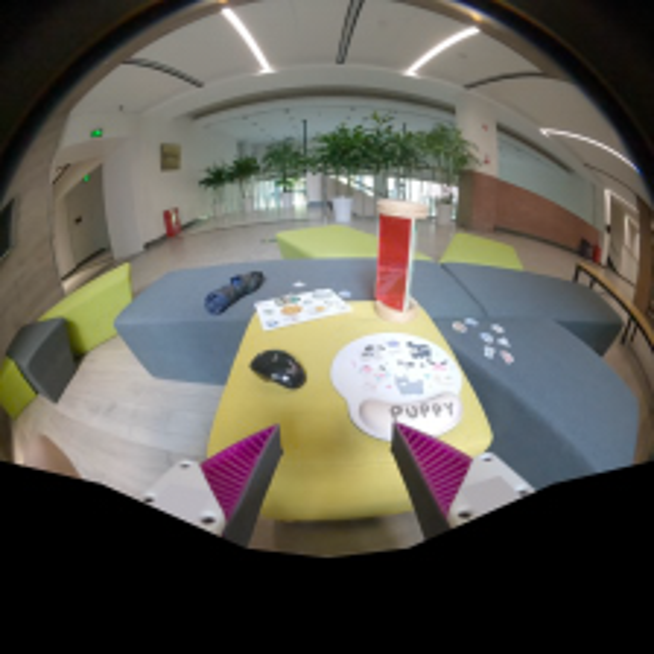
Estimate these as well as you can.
Quick one: depth of the tall red cylinder at x=395, y=258?
Options: 31 cm | 49 cm
49 cm
depth of point x=135, y=351 relative to the mouse at x=278, y=369, how much more
Options: 210 cm | 97 cm | 45 cm | 452 cm
45 cm
What's the range from the camera to the table at x=302, y=410?
Options: 36 cm | 208 cm | 64 cm | 116 cm
36 cm
Does the gap between the lens and the round white plate at x=395, y=375 exceed 50 cm?
Options: No | Yes
No
Is point x=156, y=459 more remote from the camera than point x=535, y=249?
Options: No | Yes
No
closest to cam between point x=188, y=474 and point x=430, y=223?
Options: point x=188, y=474 | point x=430, y=223
point x=188, y=474
